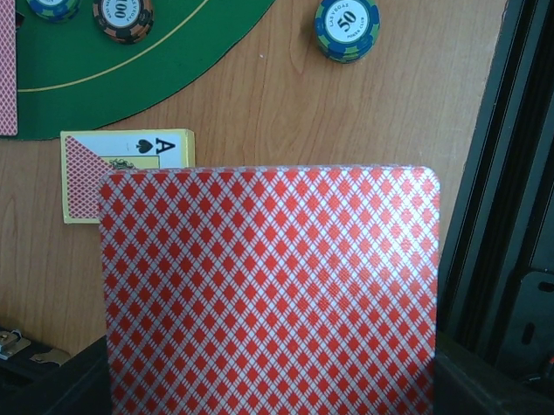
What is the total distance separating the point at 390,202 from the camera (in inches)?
2.50

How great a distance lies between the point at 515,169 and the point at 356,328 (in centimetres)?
23.8

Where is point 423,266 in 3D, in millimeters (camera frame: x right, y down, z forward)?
(28, 11, 65)

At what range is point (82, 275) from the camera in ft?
0.863

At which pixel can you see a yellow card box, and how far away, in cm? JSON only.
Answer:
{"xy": [83, 188], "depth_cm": 23.6}

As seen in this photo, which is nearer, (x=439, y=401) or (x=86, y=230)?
(x=439, y=401)

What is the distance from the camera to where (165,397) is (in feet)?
0.210

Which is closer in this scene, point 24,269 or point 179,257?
point 179,257

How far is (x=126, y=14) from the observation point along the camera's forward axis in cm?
23.0

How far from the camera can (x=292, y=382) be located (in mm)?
64

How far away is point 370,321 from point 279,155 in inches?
7.49

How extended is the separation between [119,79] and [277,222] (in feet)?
0.775

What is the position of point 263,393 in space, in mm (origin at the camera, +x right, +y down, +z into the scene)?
(-3, 35, 64)

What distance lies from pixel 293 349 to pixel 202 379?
0.060 ft

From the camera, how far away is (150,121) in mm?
249

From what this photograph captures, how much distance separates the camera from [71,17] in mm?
241

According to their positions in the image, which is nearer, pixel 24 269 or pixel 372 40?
pixel 372 40

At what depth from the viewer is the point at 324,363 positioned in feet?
0.204
